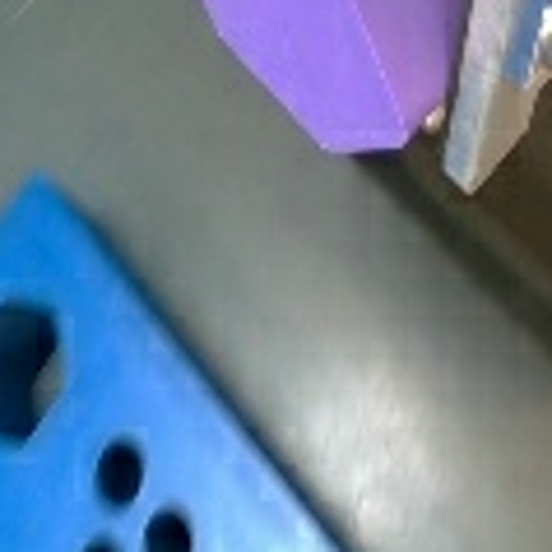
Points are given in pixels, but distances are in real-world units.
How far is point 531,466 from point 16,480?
0.195 m

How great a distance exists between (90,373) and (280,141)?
0.380ft

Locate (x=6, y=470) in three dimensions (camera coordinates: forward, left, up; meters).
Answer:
(0.282, 0.099, -0.053)

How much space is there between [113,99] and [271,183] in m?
0.090

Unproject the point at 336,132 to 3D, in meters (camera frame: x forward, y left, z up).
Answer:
(0.141, -0.012, 0.021)

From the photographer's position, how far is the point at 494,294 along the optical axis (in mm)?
298

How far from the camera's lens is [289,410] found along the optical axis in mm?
310

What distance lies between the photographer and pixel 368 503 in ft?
0.971

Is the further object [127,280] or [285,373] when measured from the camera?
[285,373]

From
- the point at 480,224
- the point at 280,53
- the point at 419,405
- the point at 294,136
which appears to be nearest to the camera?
the point at 280,53

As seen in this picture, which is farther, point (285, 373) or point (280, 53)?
point (285, 373)

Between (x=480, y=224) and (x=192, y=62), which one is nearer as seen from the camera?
(x=480, y=224)

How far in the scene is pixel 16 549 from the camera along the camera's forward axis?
10.85 inches

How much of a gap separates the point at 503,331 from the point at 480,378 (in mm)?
17

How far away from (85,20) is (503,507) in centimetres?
26.5

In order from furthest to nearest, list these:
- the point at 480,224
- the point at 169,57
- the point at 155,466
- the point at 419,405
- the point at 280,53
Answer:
the point at 169,57
the point at 419,405
the point at 155,466
the point at 480,224
the point at 280,53

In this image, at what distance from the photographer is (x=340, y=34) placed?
0.124m

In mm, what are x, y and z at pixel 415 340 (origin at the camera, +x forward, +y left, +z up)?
(303, -58, -20)

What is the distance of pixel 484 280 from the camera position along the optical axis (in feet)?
0.985

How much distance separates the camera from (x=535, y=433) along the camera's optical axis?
285mm

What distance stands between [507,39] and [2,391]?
0.259 meters

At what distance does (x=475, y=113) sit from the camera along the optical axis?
4.83 inches

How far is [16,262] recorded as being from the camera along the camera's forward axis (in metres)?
0.298
